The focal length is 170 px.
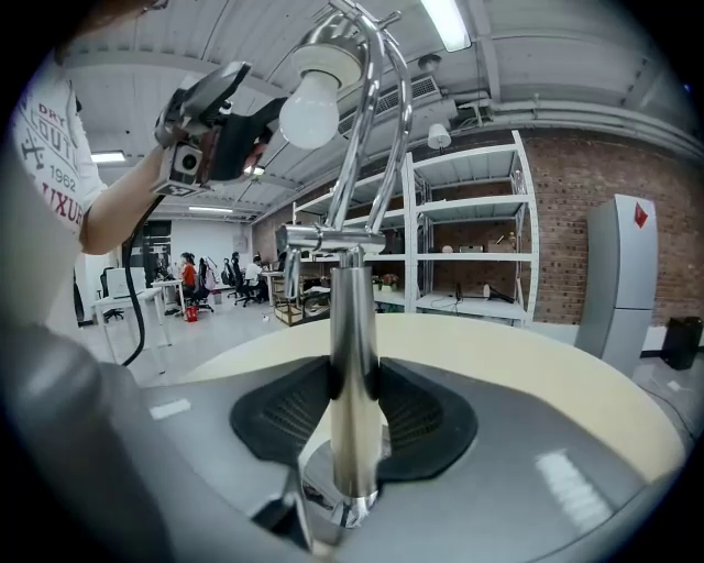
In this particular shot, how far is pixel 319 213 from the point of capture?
2.712 meters

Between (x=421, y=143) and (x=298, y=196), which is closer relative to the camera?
(x=421, y=143)

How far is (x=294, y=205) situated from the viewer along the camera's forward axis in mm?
2550

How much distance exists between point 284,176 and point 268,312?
2.844 metres

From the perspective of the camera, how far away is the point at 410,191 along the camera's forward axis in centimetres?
129.5

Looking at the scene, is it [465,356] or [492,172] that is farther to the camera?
[492,172]

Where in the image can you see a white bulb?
(308, 111)

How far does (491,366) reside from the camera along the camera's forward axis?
289 millimetres

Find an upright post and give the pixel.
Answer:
(354,331)

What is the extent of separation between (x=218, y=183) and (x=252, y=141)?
62mm

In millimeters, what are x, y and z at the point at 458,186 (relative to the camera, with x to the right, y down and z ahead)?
(1160, -1031, 1524)

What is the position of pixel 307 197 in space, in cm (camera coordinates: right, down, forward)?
(-99.1, -178.0, 333.0)

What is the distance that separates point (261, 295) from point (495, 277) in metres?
4.430

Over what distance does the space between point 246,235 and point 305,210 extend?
422.4 centimetres

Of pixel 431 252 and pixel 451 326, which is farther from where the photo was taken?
pixel 431 252

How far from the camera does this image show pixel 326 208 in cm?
245.1

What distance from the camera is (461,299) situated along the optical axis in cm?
124.4

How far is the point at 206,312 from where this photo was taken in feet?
9.268

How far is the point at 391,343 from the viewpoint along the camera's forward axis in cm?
45.7
